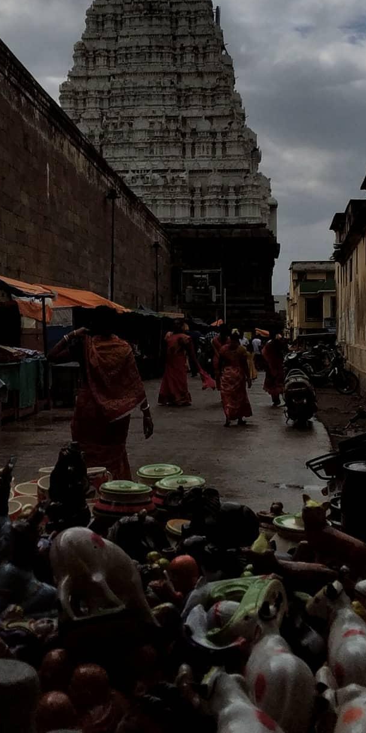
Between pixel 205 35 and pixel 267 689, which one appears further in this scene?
pixel 205 35

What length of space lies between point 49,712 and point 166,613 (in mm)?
554

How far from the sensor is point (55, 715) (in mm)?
1629

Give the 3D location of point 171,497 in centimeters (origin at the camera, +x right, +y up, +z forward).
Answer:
(-6, -59, 333)

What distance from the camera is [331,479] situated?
4.60m

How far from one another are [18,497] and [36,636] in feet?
6.04

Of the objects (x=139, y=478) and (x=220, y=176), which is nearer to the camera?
(x=139, y=478)

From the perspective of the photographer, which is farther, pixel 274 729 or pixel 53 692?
pixel 53 692

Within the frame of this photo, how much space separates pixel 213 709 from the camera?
5.29 feet

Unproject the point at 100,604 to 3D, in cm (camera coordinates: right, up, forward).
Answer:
(-23, -64, 201)

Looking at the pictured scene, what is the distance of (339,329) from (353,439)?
20356 mm

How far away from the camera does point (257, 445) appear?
8564 mm

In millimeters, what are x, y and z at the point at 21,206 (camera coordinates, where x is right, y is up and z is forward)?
(-3179, 3158, 13776)

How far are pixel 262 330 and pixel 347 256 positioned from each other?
7290mm

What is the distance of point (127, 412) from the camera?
5035mm

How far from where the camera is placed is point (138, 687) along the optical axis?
1948 mm

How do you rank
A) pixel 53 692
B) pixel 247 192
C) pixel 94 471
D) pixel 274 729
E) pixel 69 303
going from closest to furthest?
1. pixel 274 729
2. pixel 53 692
3. pixel 94 471
4. pixel 69 303
5. pixel 247 192

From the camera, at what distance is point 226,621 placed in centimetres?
198

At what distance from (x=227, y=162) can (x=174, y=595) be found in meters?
39.7

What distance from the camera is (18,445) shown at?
814cm

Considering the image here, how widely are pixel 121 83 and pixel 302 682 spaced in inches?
1697

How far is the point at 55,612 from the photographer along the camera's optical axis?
225 centimetres

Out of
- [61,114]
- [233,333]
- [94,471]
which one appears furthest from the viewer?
[61,114]
